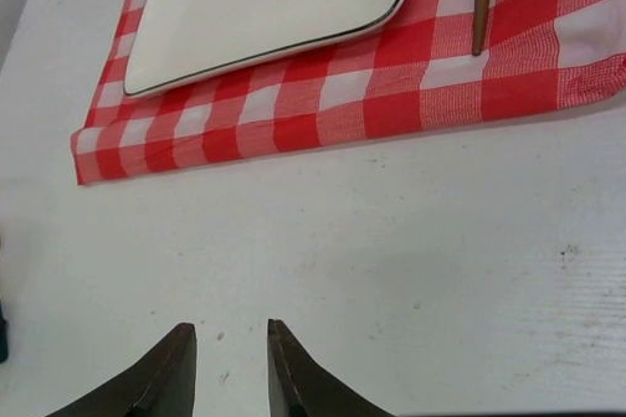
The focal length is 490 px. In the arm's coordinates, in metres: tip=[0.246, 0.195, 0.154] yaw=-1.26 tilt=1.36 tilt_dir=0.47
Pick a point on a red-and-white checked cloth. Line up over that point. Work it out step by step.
Red-and-white checked cloth: at (564, 40)
Spot straight below the gripper: (395, 394)
Error right in the picture ≈ 0.112 m
Error up in the picture ≈ 0.144 m
Picture right, in the arm's axes = (cos(yaw), sin(yaw)) = (cos(-1.26), sin(-1.26)) = (0.306, -0.952)
Picture up, in the arm's axes = (-sin(yaw), cos(yaw)) = (0.952, 0.306)
Move = error right · picture right + error up · picture up = 0.112 · (0.306, -0.952) + 0.144 · (0.952, 0.306) = (0.171, -0.063) m
Target = tip + move = (0.246, 0.195) + (0.171, -0.063) = (0.417, 0.132) m
Length of the move = √(0.171² + (-0.063)²) = 0.182 m
Lined up before the move (within 0.02 m)? 0.182 ≥ 0.02, so no
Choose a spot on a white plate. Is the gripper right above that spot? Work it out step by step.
White plate: at (214, 21)
Spot straight below the gripper: (395, 394)
Error right in the picture ≈ -0.096 m
Error up in the picture ≈ 0.305 m
Picture right, in the arm's axes = (cos(yaw), sin(yaw)) = (cos(-1.26), sin(-1.26)) = (0.306, -0.952)
Picture up, in the arm's axes = (-sin(yaw), cos(yaw)) = (0.952, 0.306)
Move = error right · picture right + error up · picture up = -0.096 · (0.306, -0.952) + 0.305 · (0.952, 0.306) = (0.261, 0.185) m
Target = tip + move = (0.246, 0.195) + (0.261, 0.185) = (0.507, 0.380) m
Length of the move = √(0.261² + 0.185²) = 0.320 m
Lined up (within 0.02 m)? 0.320 ≥ 0.02, so no
